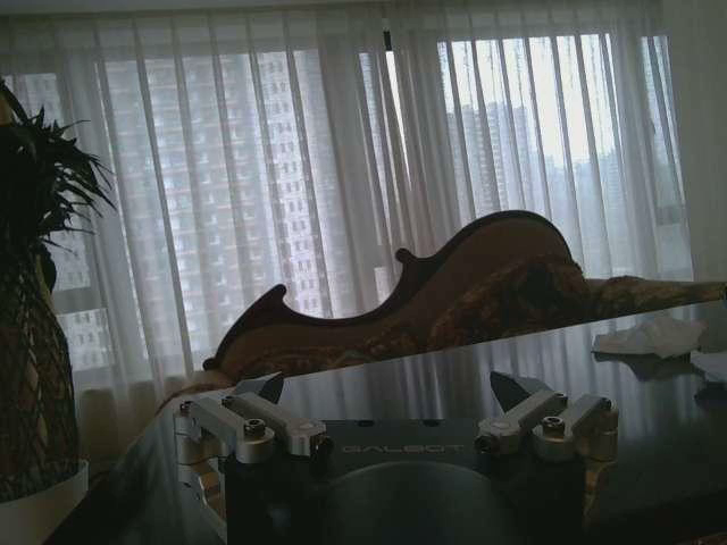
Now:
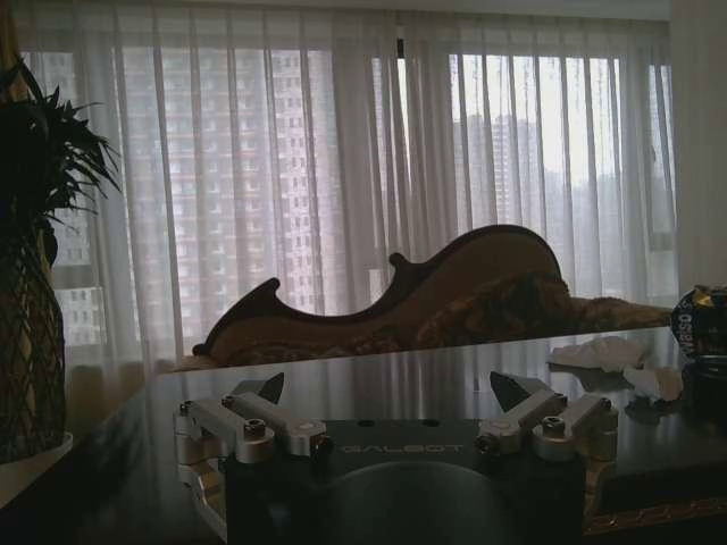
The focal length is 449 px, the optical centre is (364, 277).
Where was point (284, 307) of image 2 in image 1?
[293, 313]
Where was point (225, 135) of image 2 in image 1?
[215, 146]
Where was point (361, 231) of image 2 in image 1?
[363, 229]
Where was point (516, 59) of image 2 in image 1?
[505, 42]
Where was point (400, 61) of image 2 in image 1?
[389, 54]
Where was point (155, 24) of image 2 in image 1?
[136, 36]
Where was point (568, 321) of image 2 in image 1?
[585, 305]
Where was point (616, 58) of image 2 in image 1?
[607, 32]
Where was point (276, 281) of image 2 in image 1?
[283, 287]
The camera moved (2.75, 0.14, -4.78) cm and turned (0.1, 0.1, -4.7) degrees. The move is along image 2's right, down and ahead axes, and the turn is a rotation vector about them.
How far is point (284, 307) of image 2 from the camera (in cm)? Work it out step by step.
Match in image 1: (293, 313)
Lens distortion: small
Corrected for the turn = (293, 313) rotated by (-0.1, -0.1, 4.7) degrees = (289, 308)
Shift in x = 289 - 284 = 5 px, too small to triangulate
Depth ≈ 192.7 cm
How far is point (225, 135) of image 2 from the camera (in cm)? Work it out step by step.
Match in image 1: (215, 146)
Lens distortion: small
Corrected for the turn = (215, 146) rotated by (-0.1, -0.1, 4.7) degrees = (225, 135)
Shift in x = 225 - 225 = 0 px, too small to triangulate
Depth ≈ 239.9 cm
